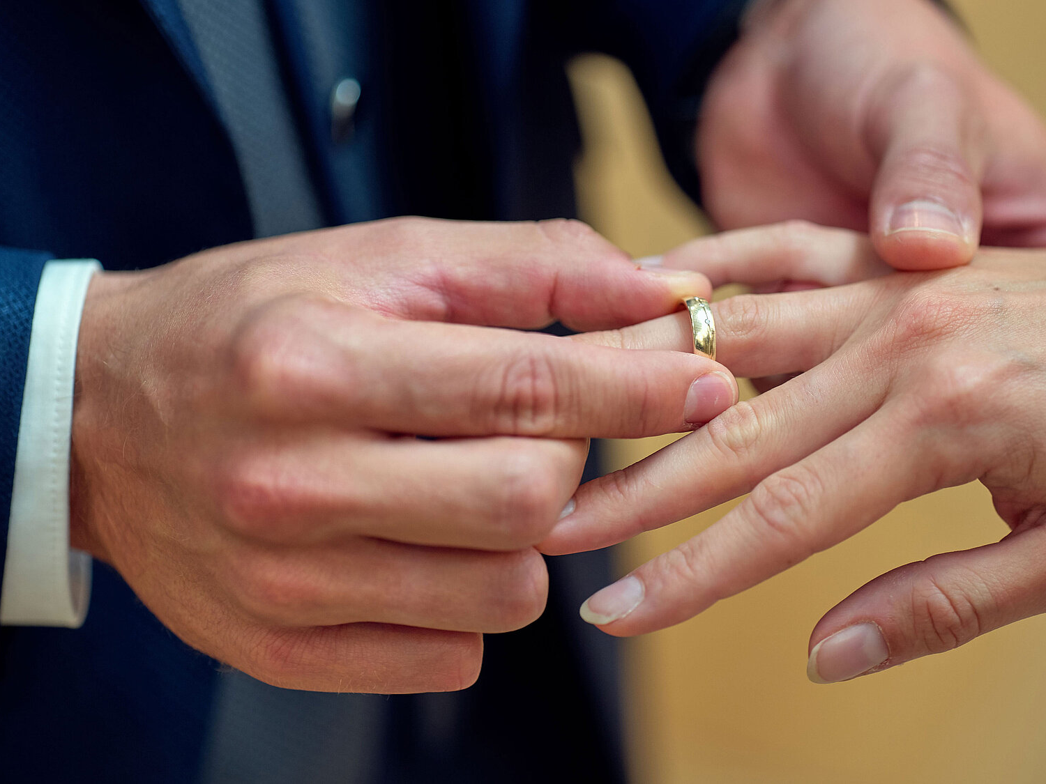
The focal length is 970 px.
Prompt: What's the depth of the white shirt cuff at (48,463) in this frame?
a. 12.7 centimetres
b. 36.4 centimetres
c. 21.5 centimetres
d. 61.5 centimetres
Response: c.

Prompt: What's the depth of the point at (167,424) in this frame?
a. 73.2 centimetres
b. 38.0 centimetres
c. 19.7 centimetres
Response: c.

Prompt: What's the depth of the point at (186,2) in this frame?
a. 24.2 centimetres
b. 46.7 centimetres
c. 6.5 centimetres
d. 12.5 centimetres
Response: a.

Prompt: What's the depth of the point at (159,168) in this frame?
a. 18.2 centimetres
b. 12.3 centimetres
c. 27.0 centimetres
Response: c.

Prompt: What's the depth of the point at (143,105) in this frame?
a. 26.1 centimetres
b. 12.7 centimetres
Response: a.

